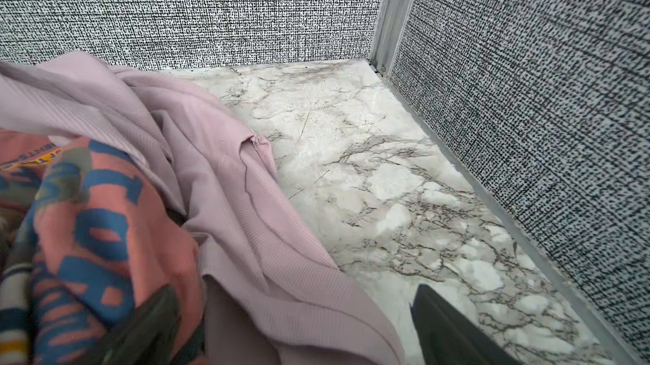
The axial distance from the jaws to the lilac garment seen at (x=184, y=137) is 12cm.
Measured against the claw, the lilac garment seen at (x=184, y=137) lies left.
